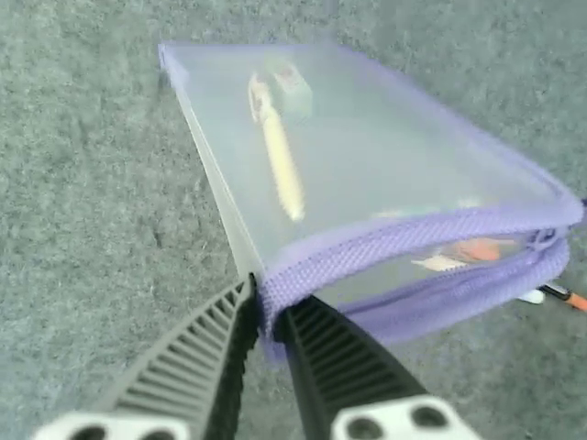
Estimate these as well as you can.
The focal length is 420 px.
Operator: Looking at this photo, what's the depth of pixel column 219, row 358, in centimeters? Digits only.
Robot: 9
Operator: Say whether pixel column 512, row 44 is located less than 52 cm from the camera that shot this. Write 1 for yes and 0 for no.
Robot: 1
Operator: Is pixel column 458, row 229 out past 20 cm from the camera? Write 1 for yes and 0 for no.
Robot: 0
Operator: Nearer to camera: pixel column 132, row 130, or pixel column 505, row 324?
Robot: pixel column 132, row 130
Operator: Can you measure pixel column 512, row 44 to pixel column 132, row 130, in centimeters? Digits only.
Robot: 24
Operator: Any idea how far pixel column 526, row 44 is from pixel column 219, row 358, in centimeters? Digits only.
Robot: 28
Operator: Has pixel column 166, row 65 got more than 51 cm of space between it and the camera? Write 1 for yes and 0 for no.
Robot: 0
